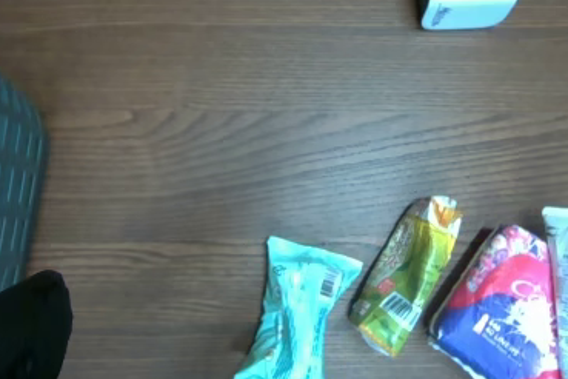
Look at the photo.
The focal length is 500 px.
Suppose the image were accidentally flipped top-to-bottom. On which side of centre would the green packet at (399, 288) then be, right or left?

Right

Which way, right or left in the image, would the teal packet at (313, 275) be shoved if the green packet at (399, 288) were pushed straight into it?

Left

